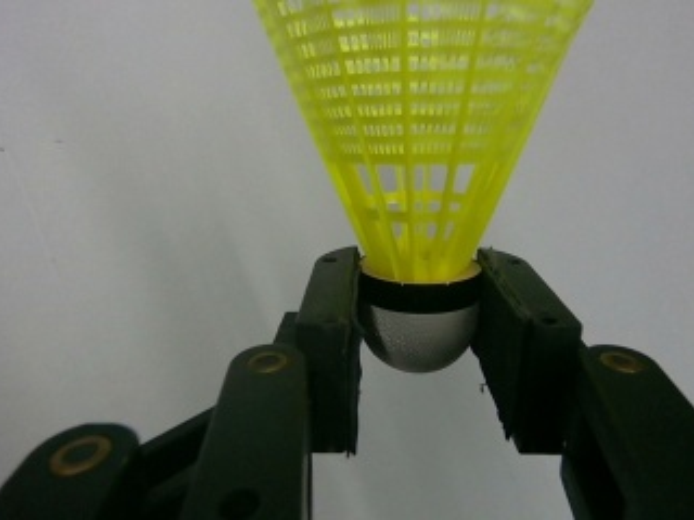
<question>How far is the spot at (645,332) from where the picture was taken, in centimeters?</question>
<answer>Roughly 23 cm</answer>
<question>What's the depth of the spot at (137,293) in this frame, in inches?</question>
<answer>Roughly 7 in</answer>
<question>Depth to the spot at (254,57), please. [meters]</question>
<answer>Roughly 0.19 m</answer>
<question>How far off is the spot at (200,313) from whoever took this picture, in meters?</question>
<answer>Roughly 0.18 m</answer>
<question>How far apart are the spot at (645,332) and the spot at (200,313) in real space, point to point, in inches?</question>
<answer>Roughly 8 in</answer>
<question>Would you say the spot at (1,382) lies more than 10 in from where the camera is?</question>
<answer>No</answer>
